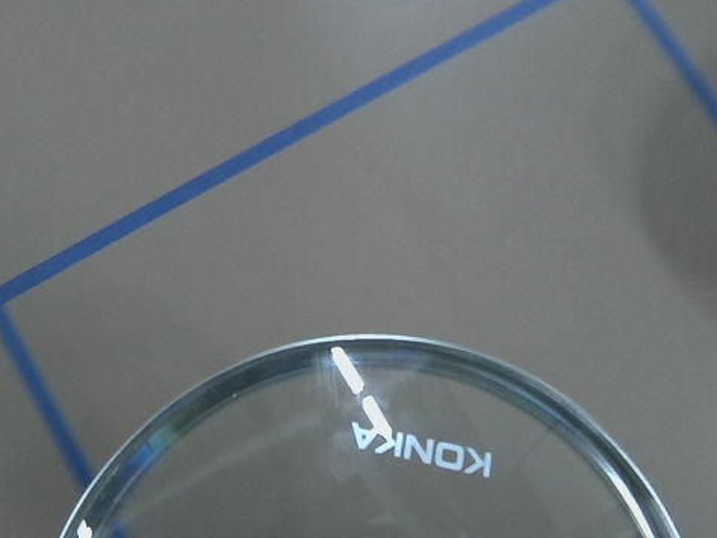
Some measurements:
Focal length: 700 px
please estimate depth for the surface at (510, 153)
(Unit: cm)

39.6 cm.

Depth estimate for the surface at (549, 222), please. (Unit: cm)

The camera is 39.0 cm from the surface at (549, 222).

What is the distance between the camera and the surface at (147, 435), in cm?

Roughly 22.7 cm.

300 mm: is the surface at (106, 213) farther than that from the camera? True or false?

True.

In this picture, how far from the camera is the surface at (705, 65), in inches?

That's 15.9 in.

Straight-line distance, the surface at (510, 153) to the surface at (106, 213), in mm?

They're about 228 mm apart.

